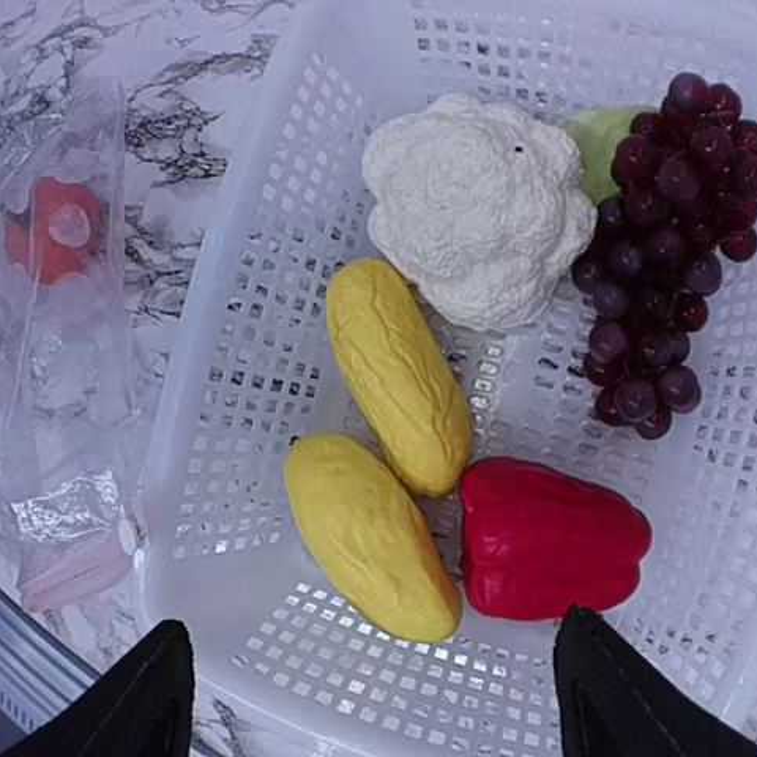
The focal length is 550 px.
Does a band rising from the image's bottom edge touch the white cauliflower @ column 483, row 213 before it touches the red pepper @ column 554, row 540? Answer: no
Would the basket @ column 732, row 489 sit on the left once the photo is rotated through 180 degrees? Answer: yes
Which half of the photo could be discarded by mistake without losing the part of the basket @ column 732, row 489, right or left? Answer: left
